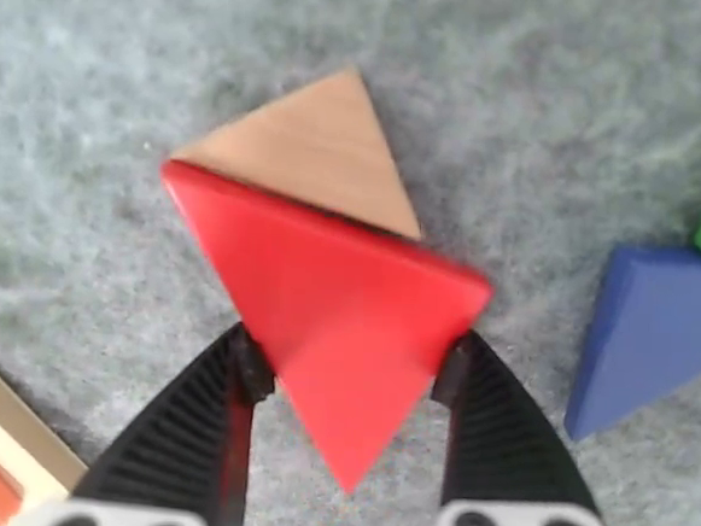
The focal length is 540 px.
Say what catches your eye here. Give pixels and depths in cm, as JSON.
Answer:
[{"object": "red triangle", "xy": [332, 316], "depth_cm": 11.0}]

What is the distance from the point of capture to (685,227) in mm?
108

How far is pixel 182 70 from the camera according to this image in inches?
3.84

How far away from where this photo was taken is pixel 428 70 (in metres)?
0.096

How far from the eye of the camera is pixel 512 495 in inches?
3.18

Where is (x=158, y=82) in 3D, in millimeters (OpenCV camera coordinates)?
(-35, -33, 99)

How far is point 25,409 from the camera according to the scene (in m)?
0.136

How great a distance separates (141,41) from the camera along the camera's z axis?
9.5 cm

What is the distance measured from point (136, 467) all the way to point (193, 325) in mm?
45

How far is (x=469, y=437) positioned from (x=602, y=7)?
0.075m

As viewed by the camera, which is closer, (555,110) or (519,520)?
(519,520)

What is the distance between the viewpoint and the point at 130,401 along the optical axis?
0.136m

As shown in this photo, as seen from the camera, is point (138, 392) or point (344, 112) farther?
point (138, 392)

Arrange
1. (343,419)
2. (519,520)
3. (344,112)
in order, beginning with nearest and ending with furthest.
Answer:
(519,520) < (344,112) < (343,419)

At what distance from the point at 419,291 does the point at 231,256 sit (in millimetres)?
37

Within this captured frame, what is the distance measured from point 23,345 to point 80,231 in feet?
0.119

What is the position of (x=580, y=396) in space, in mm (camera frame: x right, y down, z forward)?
(53, 30, 124)

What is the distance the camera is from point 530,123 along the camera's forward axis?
0.100m
